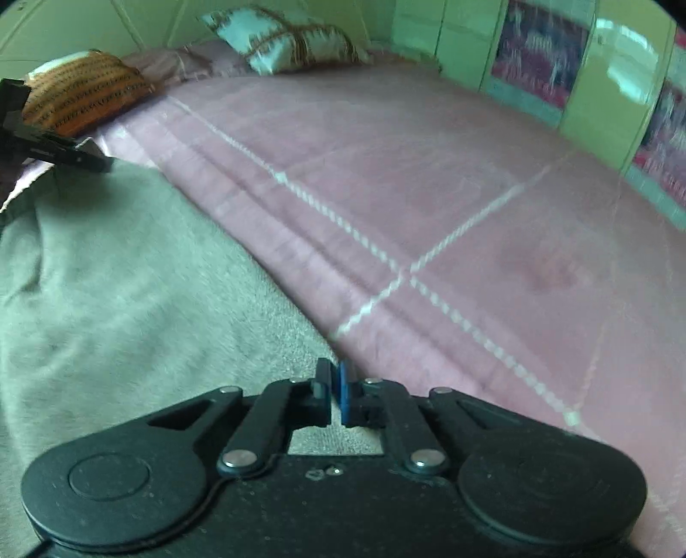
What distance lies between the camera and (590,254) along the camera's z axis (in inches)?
10.86

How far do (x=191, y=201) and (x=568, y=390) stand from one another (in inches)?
13.43

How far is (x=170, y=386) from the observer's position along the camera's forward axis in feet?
0.488

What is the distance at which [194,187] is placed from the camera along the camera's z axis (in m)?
0.274

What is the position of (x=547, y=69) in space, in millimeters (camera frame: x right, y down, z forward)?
(946, -1016, 925)

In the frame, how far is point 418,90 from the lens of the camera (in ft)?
1.940

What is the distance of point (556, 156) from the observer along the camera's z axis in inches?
18.99

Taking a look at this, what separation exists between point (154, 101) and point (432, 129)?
503 mm

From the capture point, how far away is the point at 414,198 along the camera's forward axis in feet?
0.930

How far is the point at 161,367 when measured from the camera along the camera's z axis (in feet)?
0.505

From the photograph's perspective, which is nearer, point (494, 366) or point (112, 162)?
point (494, 366)

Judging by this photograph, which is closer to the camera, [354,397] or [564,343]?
[354,397]

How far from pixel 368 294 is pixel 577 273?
22.2 centimetres

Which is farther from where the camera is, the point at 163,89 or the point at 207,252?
the point at 163,89

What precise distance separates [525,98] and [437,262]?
148.6 centimetres

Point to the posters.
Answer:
(542, 65)

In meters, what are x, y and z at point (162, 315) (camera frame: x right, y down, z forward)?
(-0.108, 0.013, 0.175)

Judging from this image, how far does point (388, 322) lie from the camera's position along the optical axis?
0.196 m
